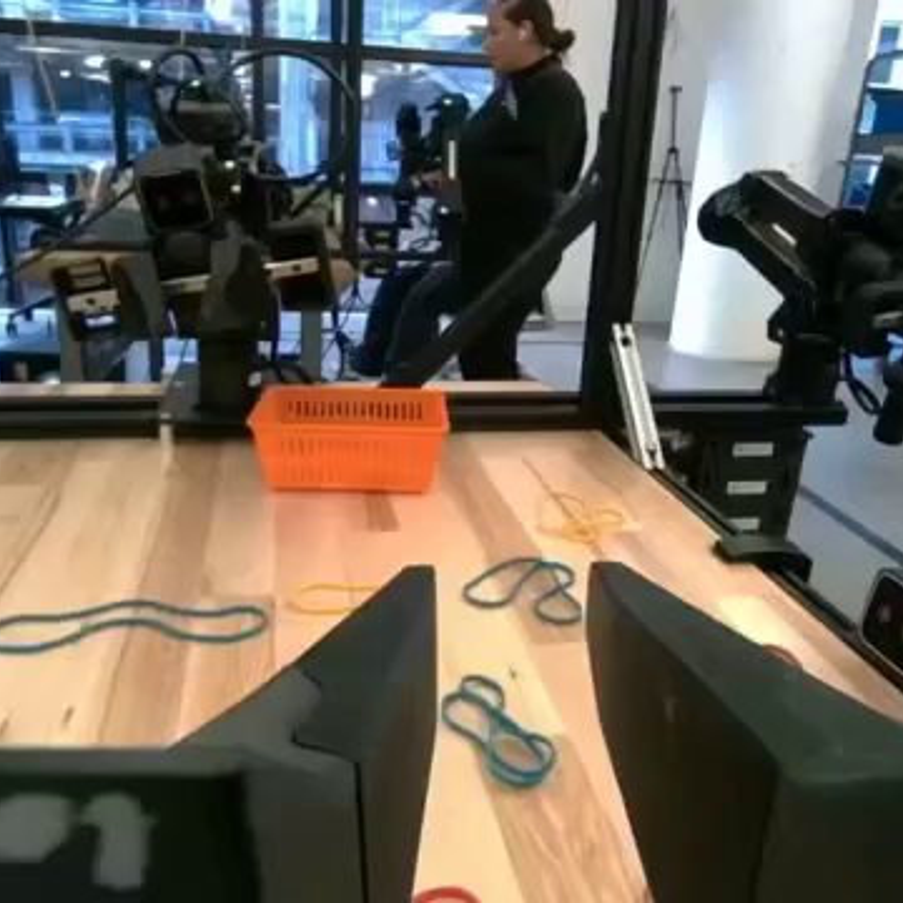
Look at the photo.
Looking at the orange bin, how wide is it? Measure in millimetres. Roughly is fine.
Approx. 143 millimetres
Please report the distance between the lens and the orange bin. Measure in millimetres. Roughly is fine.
Approx. 620 millimetres
